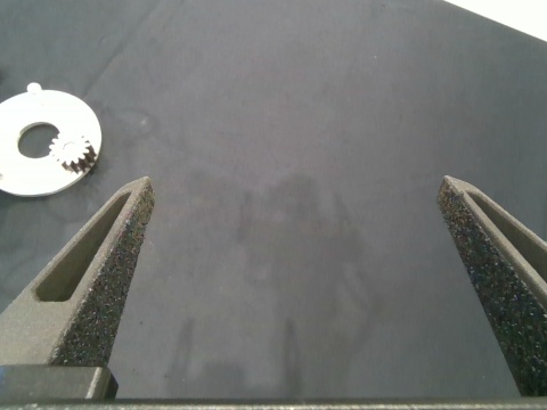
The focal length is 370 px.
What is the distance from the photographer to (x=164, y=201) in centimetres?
42.7

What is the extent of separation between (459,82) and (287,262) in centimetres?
38.3

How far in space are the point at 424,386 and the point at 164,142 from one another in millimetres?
404

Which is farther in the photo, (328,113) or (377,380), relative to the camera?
(328,113)

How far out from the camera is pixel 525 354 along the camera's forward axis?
0.083 metres

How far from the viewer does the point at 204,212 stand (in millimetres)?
429

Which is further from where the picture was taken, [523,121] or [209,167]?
[523,121]

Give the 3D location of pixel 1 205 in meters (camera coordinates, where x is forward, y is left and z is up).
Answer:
(0.399, 0.303, -0.001)

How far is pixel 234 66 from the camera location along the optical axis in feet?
1.675

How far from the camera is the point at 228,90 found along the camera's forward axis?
494 millimetres

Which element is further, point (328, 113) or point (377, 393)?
point (328, 113)

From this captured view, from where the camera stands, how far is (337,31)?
56.0 cm

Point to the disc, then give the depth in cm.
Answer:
[34,142], 43.0 cm

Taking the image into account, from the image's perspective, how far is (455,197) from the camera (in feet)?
0.390

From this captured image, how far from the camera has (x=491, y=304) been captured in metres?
0.097

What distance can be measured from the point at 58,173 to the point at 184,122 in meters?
0.158

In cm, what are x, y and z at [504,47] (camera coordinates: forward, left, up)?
(59.5, -36.6, 25.1)

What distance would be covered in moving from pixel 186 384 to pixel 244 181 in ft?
0.755
